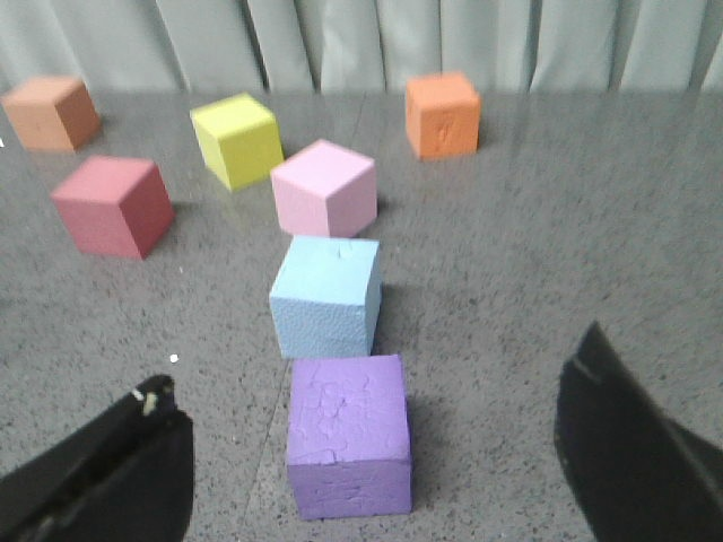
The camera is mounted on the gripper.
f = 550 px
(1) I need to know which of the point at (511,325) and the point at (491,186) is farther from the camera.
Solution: the point at (491,186)
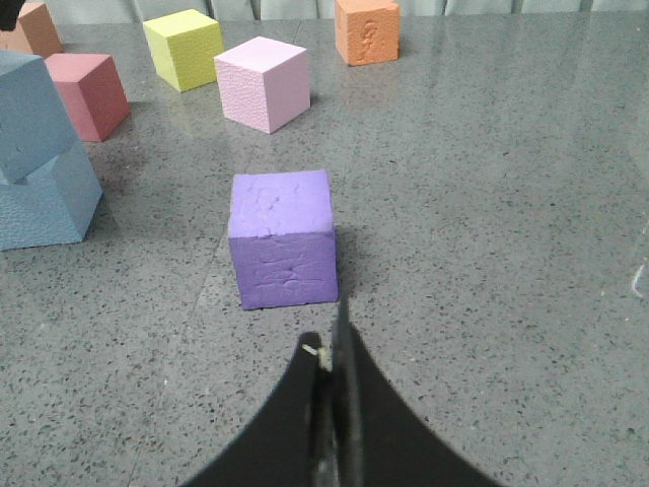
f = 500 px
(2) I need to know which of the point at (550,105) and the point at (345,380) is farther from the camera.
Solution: the point at (550,105)
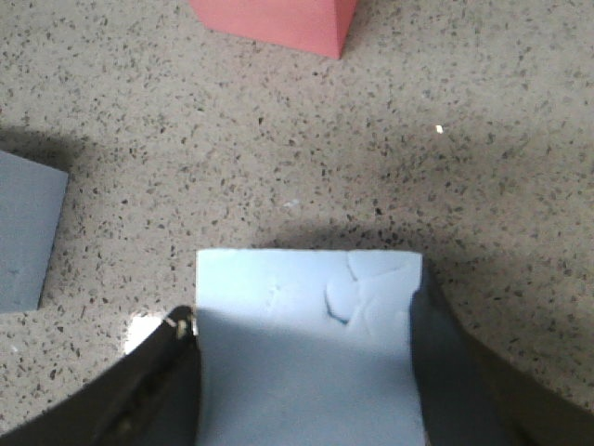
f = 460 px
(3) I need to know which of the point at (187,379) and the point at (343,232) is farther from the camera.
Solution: the point at (343,232)
